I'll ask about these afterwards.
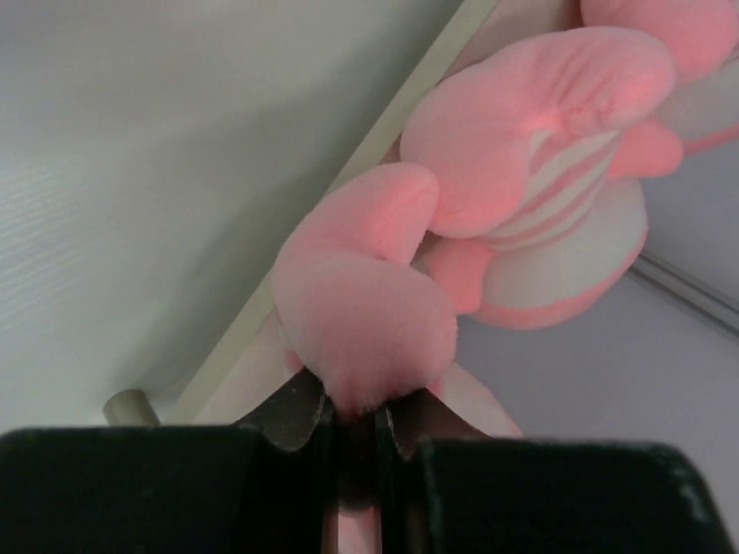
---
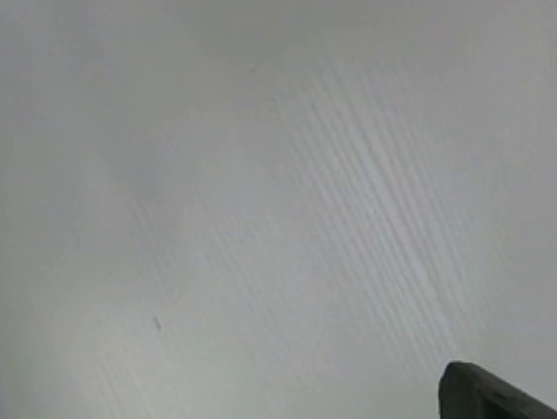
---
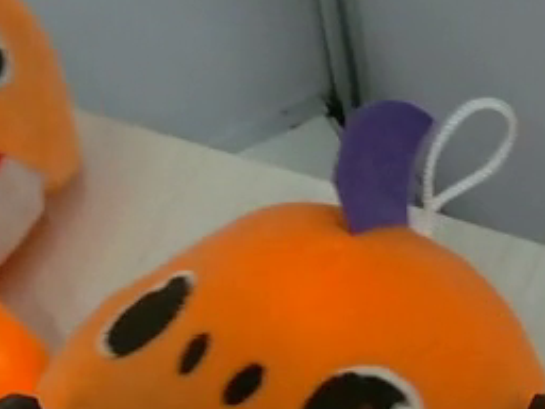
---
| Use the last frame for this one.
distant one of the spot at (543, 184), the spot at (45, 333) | the spot at (543, 184) |
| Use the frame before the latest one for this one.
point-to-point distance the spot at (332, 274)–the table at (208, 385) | 8.7 cm |
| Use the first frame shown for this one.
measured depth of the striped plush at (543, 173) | 16.6 cm |
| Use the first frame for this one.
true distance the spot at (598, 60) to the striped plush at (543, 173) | 4.0 cm |
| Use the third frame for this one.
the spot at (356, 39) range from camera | 71.9 cm |
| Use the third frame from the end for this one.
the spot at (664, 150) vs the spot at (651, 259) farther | the spot at (651, 259) |
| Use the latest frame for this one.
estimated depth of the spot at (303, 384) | 13.7 cm |
